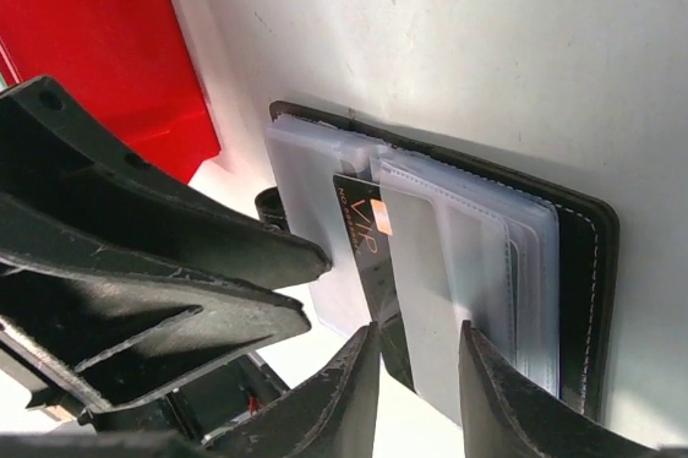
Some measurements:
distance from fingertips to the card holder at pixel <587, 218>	2.4 inches
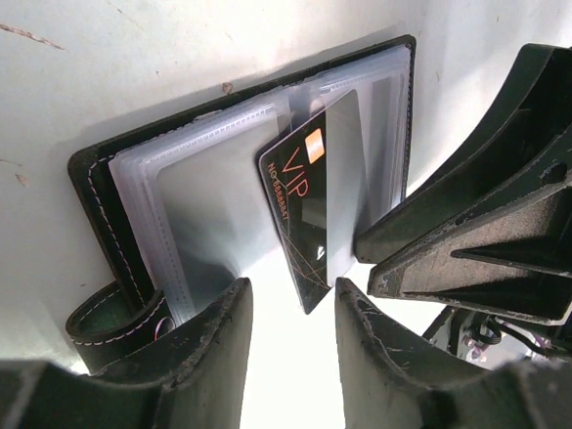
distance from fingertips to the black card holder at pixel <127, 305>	2.1 inches
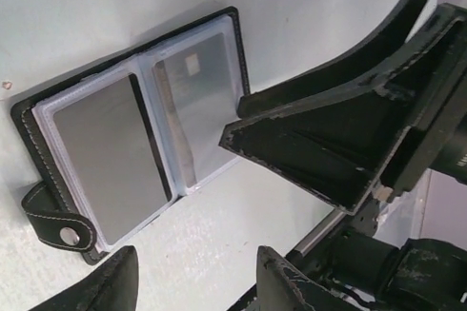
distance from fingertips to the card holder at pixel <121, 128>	4.1 inches
